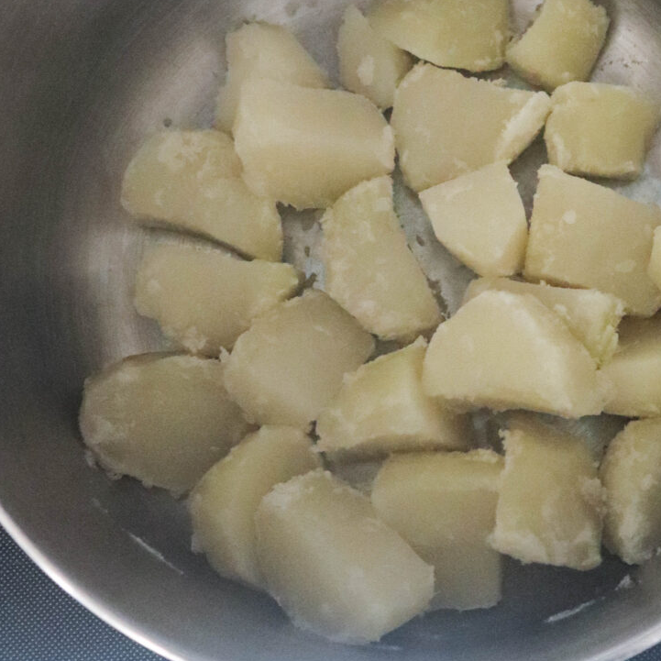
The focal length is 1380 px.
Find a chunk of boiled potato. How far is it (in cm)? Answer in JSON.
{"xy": [337, 561], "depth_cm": 33.5}
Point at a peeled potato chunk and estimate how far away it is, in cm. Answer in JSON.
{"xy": [510, 359], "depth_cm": 34.5}
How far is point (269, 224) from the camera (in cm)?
38.6
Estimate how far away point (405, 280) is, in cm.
37.4
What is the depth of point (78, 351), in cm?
38.8
